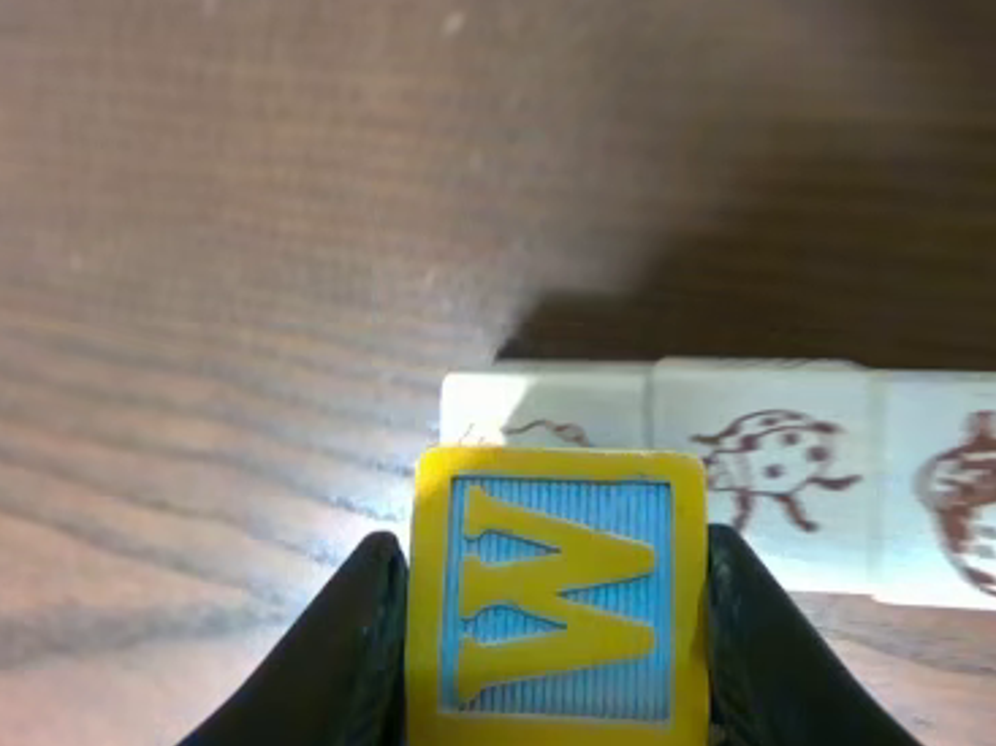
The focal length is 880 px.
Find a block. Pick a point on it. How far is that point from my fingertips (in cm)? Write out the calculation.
Where the fingertips would meet: pixel (535, 609), depth ~ 9.5 cm
Block: pixel (560, 533), depth ~ 8.6 cm
Ahead = object depth - fingertip depth = 8.6 - 9.5 = -0.9 cm
Right of the fingertips ~ 0.2 cm
Down from the fingertips ~ -1.1 cm
Distance = sqrt(ahead**2 + right**2 + down**2) = sqrt((-0.9)**2 + 0.2**2 + (-1.1)**2) = 1.4 cm
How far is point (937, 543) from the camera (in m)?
0.116
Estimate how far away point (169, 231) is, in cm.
17.3
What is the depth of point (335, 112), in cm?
16.7
